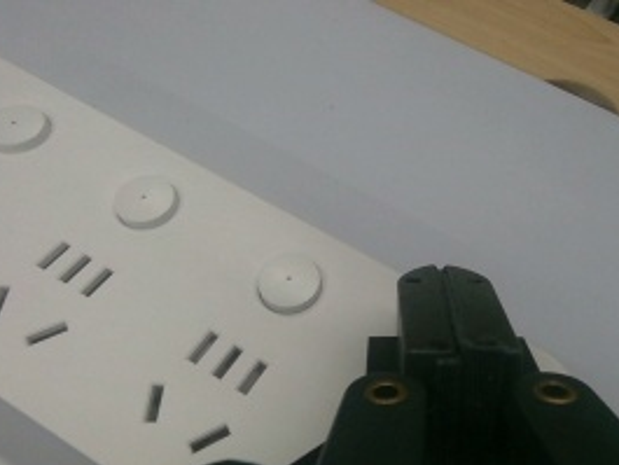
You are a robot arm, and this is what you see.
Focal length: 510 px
Q1. Please tell me the depth of the power strip as seen from the camera.
A1. approximately 10.9 centimeters

Q2. will need to grip the round switch button at (145,199), how wide is it
A2. approximately 1.4 centimeters

Q3. At what distance from the camera does the round switch button at (145,199) appear?
A3. approximately 12.0 centimeters

